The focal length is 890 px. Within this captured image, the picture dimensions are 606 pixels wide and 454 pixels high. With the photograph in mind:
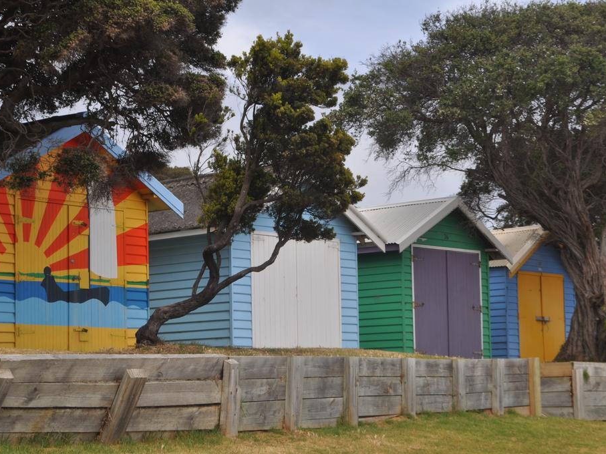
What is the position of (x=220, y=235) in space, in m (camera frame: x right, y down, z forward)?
(-1.35, 0.14, 14.44)

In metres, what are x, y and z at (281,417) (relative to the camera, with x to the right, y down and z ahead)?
(-0.25, 2.19, 10.20)

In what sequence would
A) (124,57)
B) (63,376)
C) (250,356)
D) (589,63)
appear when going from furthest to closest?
1. (589,63)
2. (124,57)
3. (250,356)
4. (63,376)

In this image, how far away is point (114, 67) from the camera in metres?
13.1

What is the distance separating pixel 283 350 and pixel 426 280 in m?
7.02

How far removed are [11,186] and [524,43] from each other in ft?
44.0

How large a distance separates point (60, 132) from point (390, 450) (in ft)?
26.1

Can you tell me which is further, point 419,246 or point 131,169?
point 419,246

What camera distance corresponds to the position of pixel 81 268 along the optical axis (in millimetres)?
15513

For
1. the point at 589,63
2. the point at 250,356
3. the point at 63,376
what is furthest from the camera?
the point at 589,63

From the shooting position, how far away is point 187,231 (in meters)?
18.3

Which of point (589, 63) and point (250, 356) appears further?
point (589, 63)

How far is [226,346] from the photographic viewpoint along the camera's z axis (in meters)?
17.4

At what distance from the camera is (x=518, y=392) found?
14.6 m

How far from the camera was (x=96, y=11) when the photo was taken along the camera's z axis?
38.2 ft

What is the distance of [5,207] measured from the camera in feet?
47.3

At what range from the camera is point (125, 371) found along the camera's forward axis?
835 cm

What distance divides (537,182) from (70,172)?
1283cm

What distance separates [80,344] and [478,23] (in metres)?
12.6

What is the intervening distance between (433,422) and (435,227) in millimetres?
10960

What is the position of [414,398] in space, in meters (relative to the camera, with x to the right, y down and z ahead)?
(1.55, 2.37, 12.32)

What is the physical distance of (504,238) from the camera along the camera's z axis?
26613mm

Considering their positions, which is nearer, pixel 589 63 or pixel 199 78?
pixel 199 78
